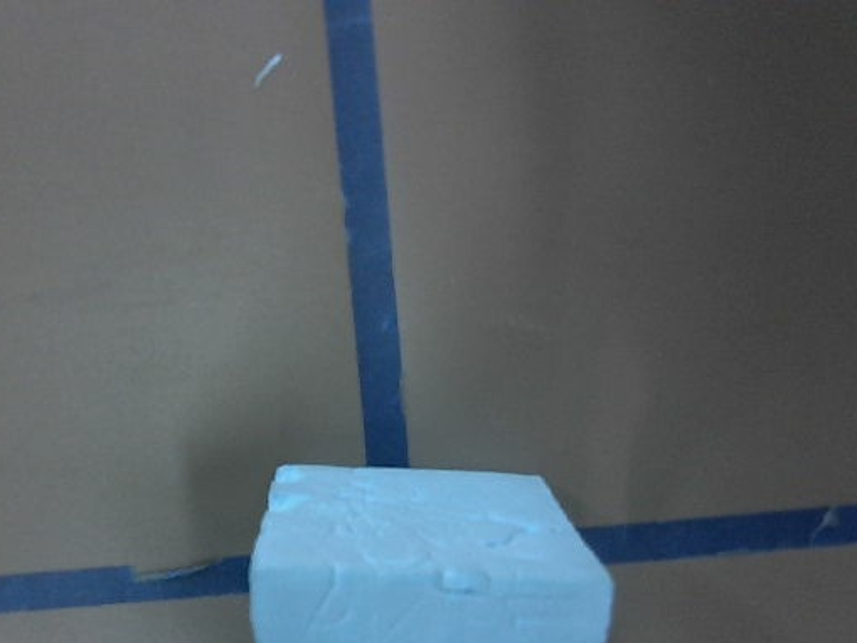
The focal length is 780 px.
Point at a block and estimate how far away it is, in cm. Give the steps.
Location: (433, 605)
Edges: (255, 637), (605, 637)
Size in pixels = 605 − 255 = 350 px
Physical size ≈ 5.7 cm
Distance from the camera = focal length × physical size ÷ size in pixels = 780 × 5.7 ÷ 350 = 12.7 cm
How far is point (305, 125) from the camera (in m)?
0.17
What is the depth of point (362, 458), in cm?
18.3
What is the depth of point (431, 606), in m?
0.13
